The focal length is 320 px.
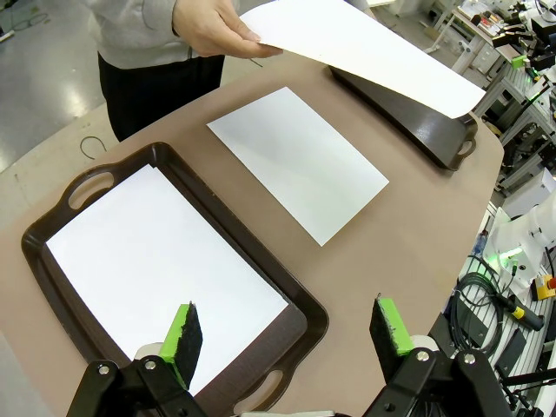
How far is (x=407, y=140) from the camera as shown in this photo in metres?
0.66

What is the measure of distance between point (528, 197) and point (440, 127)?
152.6cm

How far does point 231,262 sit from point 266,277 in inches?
2.10

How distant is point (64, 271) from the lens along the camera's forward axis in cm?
37.0

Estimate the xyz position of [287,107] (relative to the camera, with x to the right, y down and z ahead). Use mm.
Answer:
(21, -210, 612)

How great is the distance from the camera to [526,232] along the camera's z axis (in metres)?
0.65

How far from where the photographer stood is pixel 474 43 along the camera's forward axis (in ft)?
4.92

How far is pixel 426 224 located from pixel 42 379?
0.70 meters

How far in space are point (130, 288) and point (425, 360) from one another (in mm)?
392

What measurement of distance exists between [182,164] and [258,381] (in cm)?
33.5

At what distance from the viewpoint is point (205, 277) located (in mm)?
419

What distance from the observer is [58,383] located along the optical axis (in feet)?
1.00

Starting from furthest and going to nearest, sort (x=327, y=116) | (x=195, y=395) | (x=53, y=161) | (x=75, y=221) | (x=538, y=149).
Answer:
(x=538, y=149) → (x=53, y=161) → (x=327, y=116) → (x=75, y=221) → (x=195, y=395)

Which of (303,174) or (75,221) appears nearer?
(75,221)

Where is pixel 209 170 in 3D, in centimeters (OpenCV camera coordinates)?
(-10.9, -6.6, 50.5)

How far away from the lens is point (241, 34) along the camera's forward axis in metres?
0.30

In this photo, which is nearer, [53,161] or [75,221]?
[75,221]

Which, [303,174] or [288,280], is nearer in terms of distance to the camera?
[288,280]

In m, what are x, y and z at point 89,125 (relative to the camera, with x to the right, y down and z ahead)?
(-1.043, -0.479, 1.498)

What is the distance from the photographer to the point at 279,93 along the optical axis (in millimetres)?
627

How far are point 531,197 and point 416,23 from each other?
103.95 inches

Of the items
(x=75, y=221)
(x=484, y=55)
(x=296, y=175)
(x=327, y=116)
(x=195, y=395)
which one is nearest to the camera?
(x=195, y=395)

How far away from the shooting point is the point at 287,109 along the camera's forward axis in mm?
610
